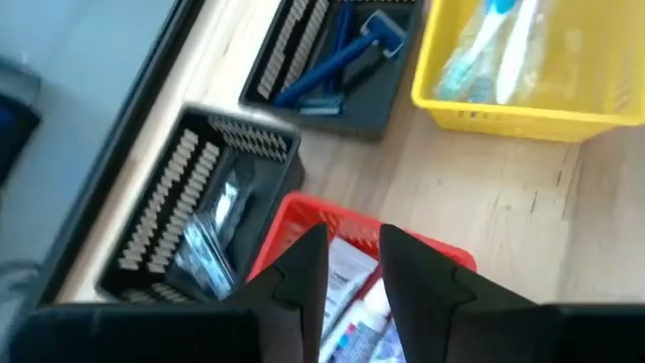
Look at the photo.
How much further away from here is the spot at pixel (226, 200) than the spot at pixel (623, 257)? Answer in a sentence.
How much farther the spot at pixel (226, 200) is than the spot at pixel (623, 257) from the camera: 85mm.
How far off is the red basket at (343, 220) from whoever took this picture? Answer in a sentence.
In camera coordinates, the red basket at (343, 220) has a depth of 194mm.
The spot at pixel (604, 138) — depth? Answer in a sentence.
In camera coordinates, the spot at pixel (604, 138) has a depth of 206mm.
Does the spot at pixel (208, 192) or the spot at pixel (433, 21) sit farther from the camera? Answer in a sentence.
Of the spot at pixel (208, 192) and the spot at pixel (433, 21), the camera is farther from the spot at pixel (208, 192).
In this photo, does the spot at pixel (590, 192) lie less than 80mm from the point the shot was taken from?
nope
